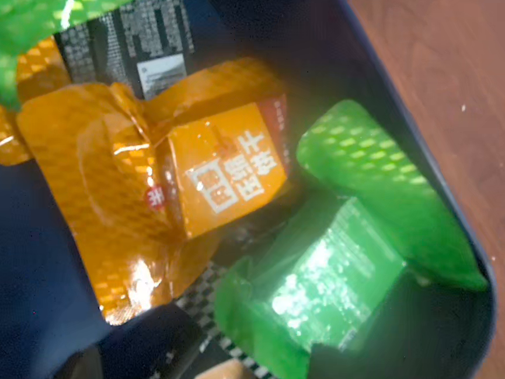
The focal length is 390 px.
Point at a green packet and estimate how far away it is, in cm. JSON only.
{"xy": [374, 229], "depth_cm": 12.2}
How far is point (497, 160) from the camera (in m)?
0.21
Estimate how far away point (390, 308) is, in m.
0.12
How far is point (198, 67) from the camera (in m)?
0.14
